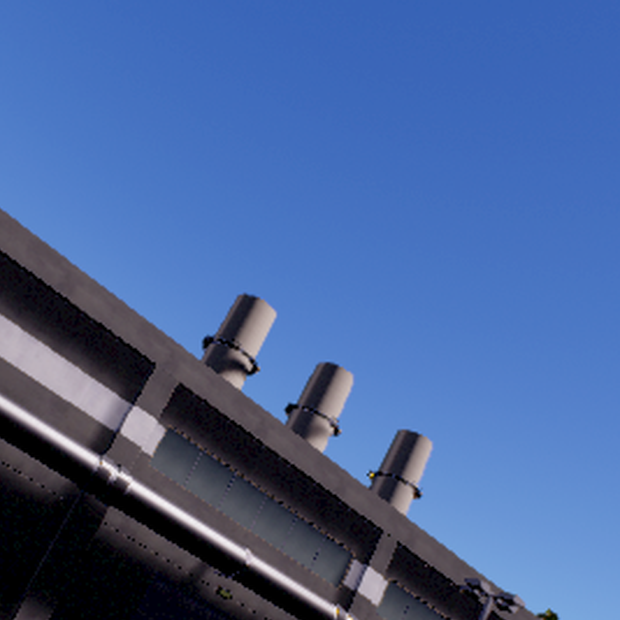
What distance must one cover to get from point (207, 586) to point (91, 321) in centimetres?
925

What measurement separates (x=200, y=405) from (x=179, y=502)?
3243 mm

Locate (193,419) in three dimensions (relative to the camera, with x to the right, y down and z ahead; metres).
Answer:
(-3.81, 3.59, 23.52)

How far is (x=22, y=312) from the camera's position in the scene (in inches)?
813

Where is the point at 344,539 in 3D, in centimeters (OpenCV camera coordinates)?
(122, 848, 2655)

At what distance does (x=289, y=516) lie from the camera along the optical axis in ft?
83.2

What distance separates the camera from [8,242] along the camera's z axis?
67.2ft

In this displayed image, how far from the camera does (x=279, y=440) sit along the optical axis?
82.4 ft

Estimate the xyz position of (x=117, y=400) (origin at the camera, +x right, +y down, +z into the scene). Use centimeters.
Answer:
(-593, 280, 2199)

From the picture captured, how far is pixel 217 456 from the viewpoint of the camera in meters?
23.8

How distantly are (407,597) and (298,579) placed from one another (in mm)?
5513

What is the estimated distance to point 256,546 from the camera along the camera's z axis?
2420cm

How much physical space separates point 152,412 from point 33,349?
13.4 ft

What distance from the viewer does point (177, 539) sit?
831 inches

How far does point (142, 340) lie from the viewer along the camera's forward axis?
22.6 m

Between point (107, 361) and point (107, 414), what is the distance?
163 cm

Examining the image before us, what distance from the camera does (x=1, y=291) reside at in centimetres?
2040
